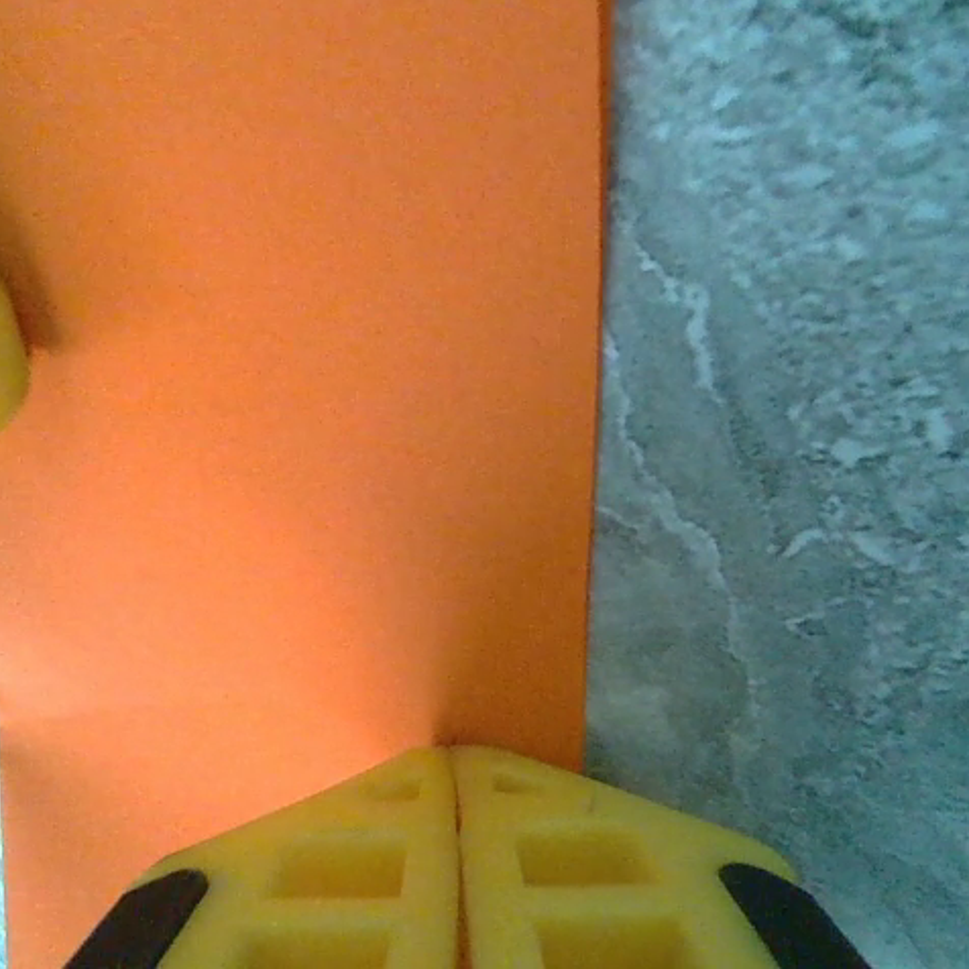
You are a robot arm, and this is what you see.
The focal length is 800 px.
**Question:** The gripper must shift which way to line up with the orange paper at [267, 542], left or right?
a: right b: left
**Answer:** b

**Question:** Ignoring left-right and up-down, how far ahead of the fingers along the gripper's axis is the orange paper?
**Answer:** 7 mm

**Question:** Quick one: in the hand's frame, is the orange paper up or down from the tool line, and how far?
a: down 28 mm b: up 28 mm
**Answer:** b

